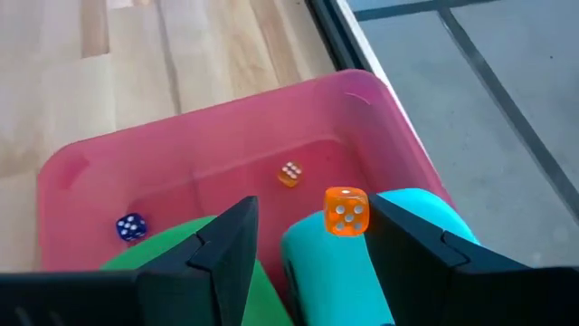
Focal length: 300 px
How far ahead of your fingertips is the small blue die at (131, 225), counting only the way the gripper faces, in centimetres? 6.1 centimetres
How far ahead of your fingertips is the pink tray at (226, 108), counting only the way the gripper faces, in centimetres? 6.4 centimetres
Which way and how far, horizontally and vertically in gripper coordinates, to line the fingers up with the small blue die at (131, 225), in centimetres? left: 10.8 centimetres; down: 4.5 centimetres
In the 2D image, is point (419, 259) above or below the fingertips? below
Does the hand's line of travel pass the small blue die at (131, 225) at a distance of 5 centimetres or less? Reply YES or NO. NO
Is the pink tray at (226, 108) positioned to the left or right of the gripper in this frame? left
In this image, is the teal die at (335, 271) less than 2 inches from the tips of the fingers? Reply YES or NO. YES
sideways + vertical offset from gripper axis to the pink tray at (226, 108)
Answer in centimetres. left: 4.4 centimetres; up: 2.7 centimetres
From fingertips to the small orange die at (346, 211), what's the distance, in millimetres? 14 millimetres
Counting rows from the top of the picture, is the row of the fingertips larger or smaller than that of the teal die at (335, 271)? smaller
